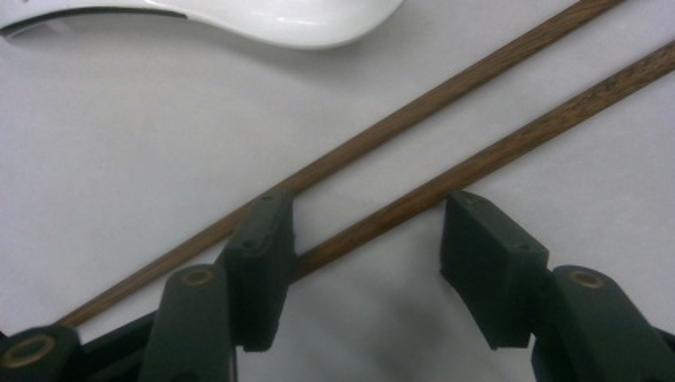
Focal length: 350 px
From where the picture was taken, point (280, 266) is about 0.078 m away.
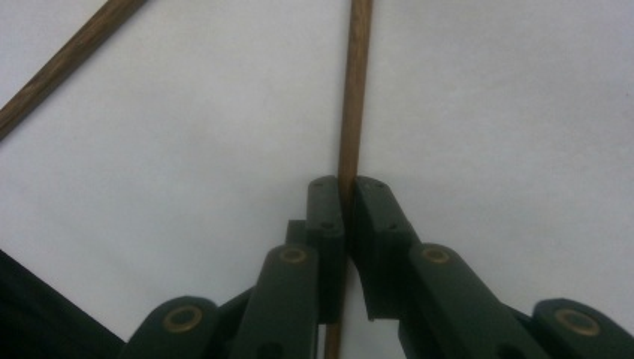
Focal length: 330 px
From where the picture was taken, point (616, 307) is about 0.110 m away.
